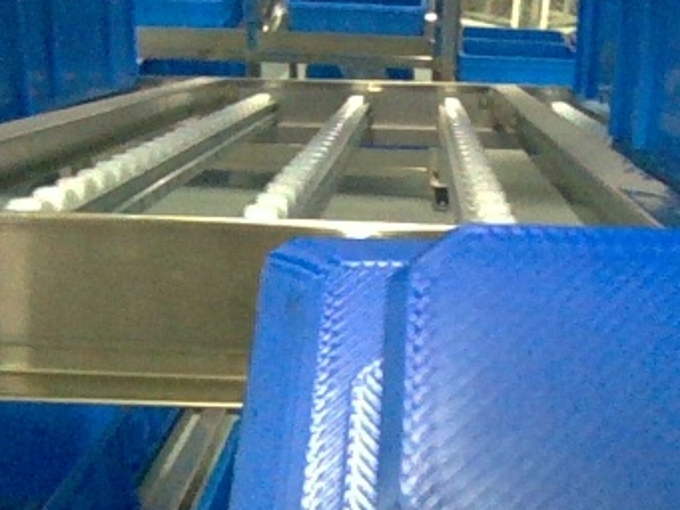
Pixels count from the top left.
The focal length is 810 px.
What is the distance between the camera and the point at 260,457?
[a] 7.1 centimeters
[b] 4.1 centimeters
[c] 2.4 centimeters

a

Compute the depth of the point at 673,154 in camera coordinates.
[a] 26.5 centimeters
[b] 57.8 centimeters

b

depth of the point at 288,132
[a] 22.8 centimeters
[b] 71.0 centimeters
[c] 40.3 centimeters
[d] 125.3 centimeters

d

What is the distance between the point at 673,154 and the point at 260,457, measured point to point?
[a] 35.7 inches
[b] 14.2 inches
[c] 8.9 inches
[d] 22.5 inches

d

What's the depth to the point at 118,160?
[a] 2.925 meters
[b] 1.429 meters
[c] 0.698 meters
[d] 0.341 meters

c

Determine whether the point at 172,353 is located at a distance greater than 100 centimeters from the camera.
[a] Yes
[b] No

b

